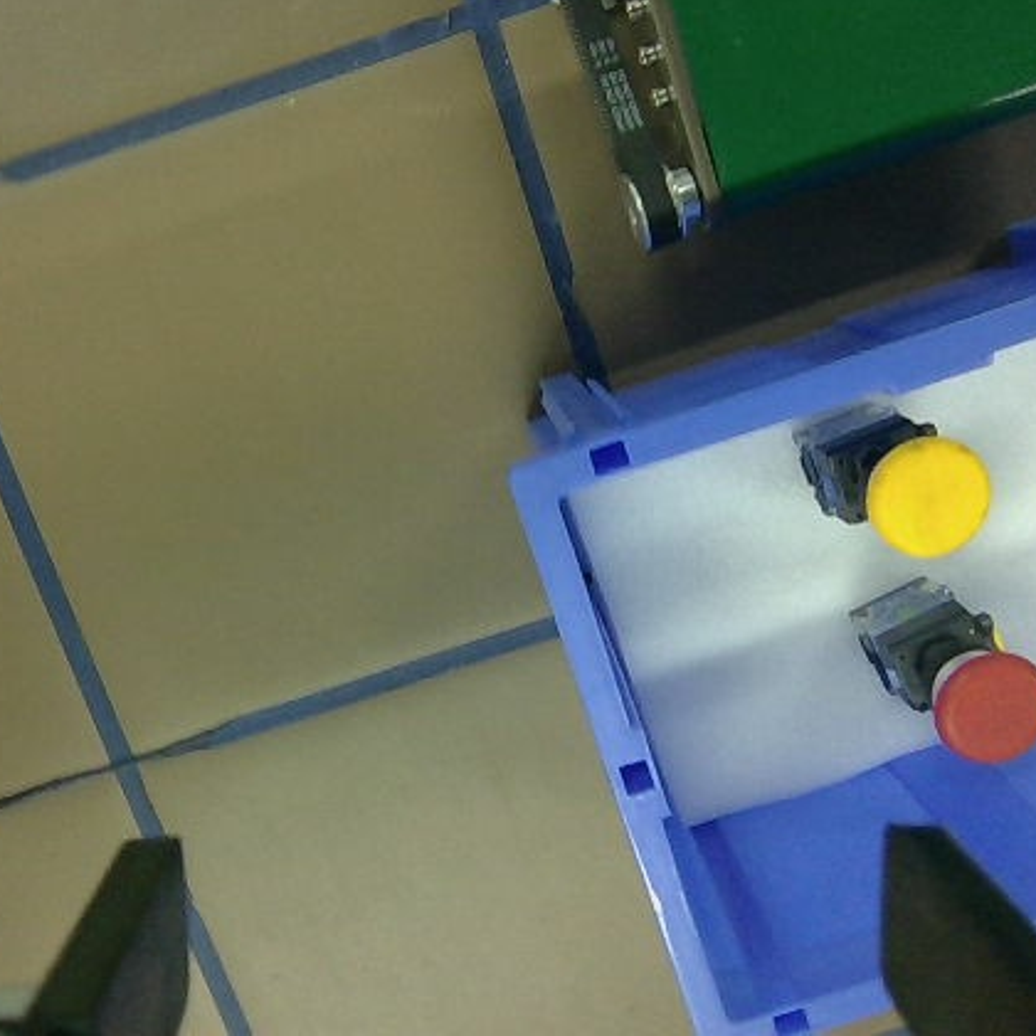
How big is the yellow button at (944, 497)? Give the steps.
True size ≈ 3.9 cm
Opposite edges: (867, 497), (990, 497)
Size in pixels = 990 - 867 = 123 px
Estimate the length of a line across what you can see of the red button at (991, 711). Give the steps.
True size ≈ 3.7 cm
Opposite edges: (969, 756), (1019, 657)
Size in pixels = √((1019 - 969)² + (756 - 657)²) = 111 px
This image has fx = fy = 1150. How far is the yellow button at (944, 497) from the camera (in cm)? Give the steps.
Depth = focal length · true size / size in pixels = 1150 · 3.9 / 123 = 36.5 cm
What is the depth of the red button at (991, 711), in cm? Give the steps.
Depth = focal length · true size / size in pixels = 1150 · 3.7 / 111 = 38.3 cm
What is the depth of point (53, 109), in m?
0.446
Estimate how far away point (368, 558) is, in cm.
47.7
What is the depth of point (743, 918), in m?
0.412
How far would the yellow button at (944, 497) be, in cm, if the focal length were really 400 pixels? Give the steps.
Depth = focal length · true size / size in pixels = 400 · 3.9 / 123 = 12.7 cm
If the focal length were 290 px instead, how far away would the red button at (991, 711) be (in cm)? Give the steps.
Depth = focal length · true size / size in pixels = 290 · 3.7 / 111 = 9.7 cm
